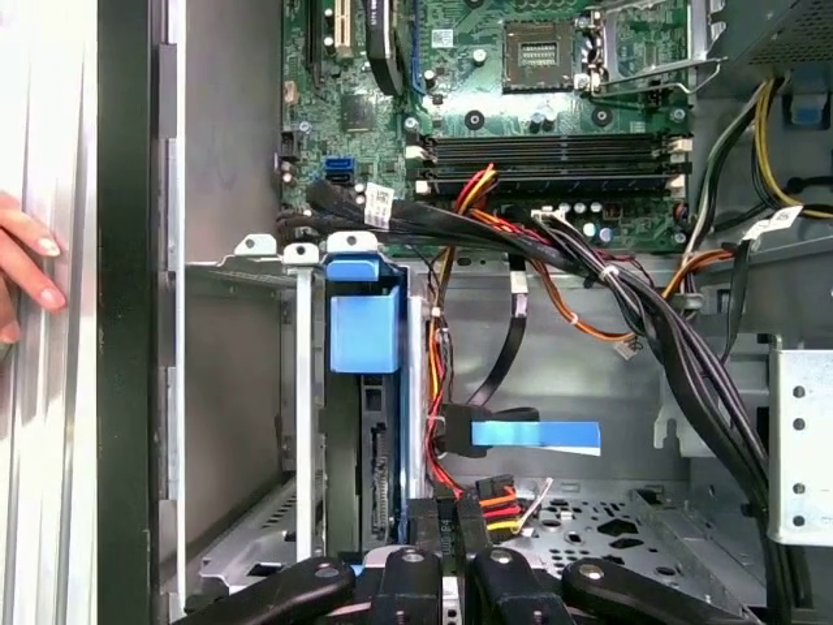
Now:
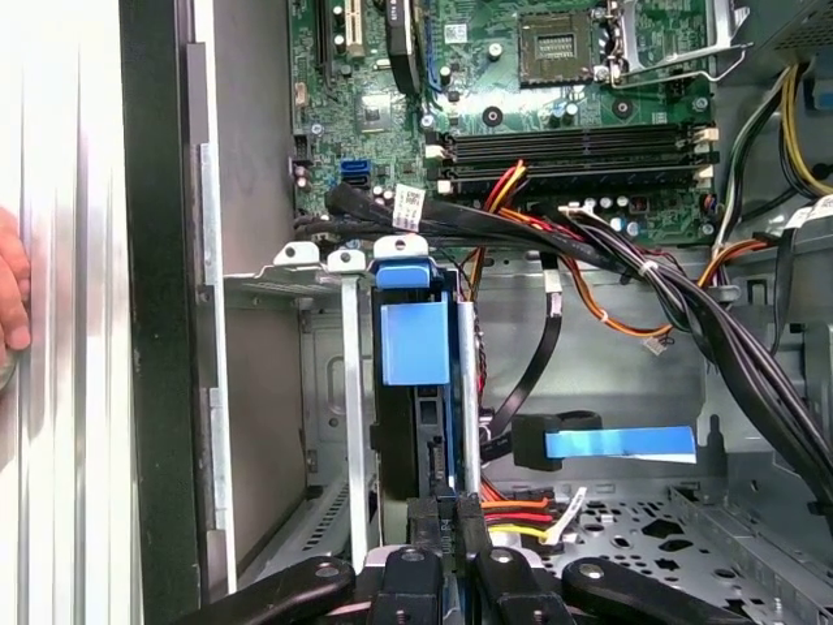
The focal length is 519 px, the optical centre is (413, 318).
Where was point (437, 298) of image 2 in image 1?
[388, 292]
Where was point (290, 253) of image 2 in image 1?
[250, 244]
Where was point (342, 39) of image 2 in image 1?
[331, 41]
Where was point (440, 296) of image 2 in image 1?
[390, 290]
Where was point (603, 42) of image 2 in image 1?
[585, 51]
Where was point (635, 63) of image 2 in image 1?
[615, 72]
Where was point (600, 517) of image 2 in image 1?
[560, 514]
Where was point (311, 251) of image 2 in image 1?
[269, 243]
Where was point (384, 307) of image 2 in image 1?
[334, 299]
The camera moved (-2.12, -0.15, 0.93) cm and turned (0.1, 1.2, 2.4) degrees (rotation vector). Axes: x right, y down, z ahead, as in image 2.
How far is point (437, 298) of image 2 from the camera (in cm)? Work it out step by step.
In image 1: (388, 292)
Lens distortion: small
With the camera's turn undone = (388, 292) rotated by (-0.1, -1.2, -2.4) degrees = (376, 294)
Parallax in x = 376 - 437 = -61 px
Pixels from centre = 376 - 413 = -37 px
Depth = (focal length * move right - pixels from centre * move ahead) / parallax = (519 * (-2.12) - (-37) * 0.93) / (-61) = (-1100.28 - (-34.41)) / (-61) = -1065.87 / (-61) = 17.5 cm
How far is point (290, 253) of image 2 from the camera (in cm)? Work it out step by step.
In image 1: (250, 244)
Lens distortion: small
With the camera's turn undone = (250, 244) rotated by (-0.1, -1.2, -2.4) degrees = (235, 252)
Parallax in x = 235 - 290 = -55 px
Pixels from centre = 235 - 413 = -178 px
Depth = (focal length * move right - pixels from centre * move ahead) / parallax = (519 * (-2.12) - (-178) * 0.93) / (-55) = (-1100.28 - (-165.54)) / (-55) = -934.74 / (-55) = 17.0 cm
